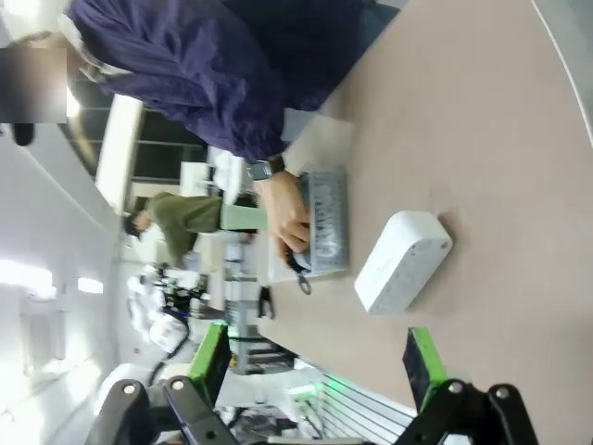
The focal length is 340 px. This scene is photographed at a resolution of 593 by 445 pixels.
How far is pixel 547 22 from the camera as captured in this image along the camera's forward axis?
0.697 feet

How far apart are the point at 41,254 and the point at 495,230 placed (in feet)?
10.40

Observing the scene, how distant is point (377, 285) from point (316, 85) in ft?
1.75

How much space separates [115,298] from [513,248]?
5.32 meters

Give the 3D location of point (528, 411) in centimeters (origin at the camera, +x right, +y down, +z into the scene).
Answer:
(21.7, 17.1, 22.8)

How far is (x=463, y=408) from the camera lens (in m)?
0.10

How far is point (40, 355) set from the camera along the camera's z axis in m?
2.10

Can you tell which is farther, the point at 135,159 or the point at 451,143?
the point at 135,159

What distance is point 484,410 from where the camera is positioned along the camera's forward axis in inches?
3.63

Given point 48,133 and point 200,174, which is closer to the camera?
point 48,133

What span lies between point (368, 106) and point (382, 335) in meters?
0.38

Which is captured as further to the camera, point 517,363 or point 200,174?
point 200,174

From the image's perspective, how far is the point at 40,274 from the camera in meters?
2.24

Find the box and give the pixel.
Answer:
[403, 260]

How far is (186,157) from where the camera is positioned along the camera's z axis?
18.642 feet

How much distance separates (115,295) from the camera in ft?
14.95

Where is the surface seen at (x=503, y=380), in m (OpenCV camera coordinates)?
(0.205, 0.150, 0.266)

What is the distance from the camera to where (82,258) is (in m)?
3.40
